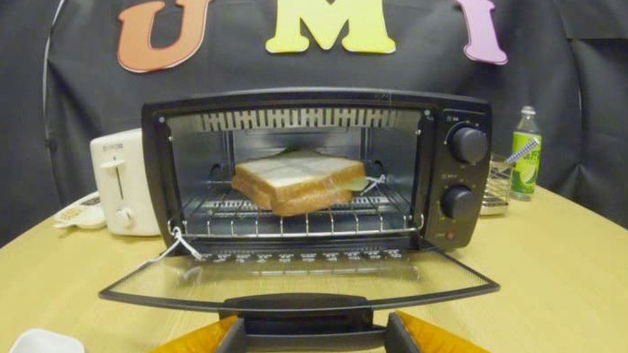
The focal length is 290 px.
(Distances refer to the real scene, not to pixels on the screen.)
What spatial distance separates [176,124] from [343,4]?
0.683 metres

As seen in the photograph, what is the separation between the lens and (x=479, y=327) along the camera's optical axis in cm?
17.2

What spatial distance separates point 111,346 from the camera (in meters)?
0.145

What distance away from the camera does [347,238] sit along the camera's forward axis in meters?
0.276

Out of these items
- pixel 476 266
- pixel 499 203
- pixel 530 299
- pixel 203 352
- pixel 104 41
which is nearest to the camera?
pixel 203 352

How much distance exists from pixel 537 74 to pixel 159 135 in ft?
3.342

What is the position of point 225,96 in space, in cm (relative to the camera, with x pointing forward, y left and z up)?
(22.2, 7.1, 7.6)

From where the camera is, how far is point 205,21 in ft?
2.154

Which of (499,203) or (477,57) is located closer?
(499,203)

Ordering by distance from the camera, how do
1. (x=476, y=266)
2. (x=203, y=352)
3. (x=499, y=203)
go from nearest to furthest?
(x=203, y=352)
(x=476, y=266)
(x=499, y=203)

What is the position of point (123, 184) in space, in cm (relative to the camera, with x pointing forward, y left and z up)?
(30.9, 23.5, -0.3)

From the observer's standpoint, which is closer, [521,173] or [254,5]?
[521,173]

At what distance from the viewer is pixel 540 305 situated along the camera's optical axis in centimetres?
18.0

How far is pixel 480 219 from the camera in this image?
38.3cm

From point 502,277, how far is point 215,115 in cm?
32.3

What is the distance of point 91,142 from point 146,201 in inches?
4.94

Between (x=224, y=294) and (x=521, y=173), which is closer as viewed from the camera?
(x=224, y=294)

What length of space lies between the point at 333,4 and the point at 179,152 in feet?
2.237

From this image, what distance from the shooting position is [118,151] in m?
0.298

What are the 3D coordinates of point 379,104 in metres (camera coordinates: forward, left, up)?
(0.228, -0.052, 0.068)

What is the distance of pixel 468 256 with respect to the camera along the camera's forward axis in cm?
28.3

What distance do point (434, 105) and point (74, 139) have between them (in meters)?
0.908

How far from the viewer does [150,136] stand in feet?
0.758
